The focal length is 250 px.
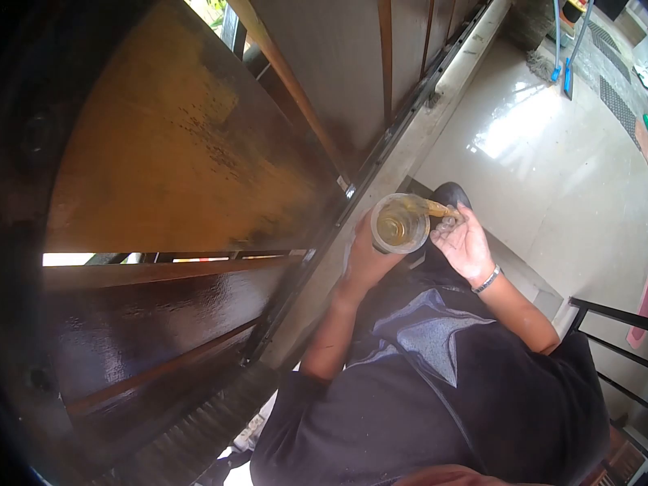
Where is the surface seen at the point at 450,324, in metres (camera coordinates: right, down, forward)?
(0.167, 0.110, 0.288)

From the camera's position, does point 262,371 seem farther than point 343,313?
Yes

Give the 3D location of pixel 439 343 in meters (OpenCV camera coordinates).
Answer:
(0.141, 0.125, 0.265)

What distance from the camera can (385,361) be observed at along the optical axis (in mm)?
270

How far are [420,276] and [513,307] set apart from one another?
241 millimetres

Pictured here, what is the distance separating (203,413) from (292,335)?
1.193 feet

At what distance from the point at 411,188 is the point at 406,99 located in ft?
1.850

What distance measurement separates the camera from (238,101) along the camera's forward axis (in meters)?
0.144

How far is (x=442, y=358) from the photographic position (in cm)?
23.9

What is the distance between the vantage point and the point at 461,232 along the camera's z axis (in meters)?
0.386

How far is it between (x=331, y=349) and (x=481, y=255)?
0.982 feet

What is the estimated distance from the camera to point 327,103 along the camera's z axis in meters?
0.476

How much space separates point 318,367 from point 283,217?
27.6 centimetres

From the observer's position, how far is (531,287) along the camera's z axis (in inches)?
40.56

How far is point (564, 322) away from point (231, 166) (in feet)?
4.585

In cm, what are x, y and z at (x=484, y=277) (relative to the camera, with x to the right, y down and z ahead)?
(25.9, 5.6, 34.1)

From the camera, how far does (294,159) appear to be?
0.265 m

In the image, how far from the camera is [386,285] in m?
0.562

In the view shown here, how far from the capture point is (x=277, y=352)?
726 millimetres
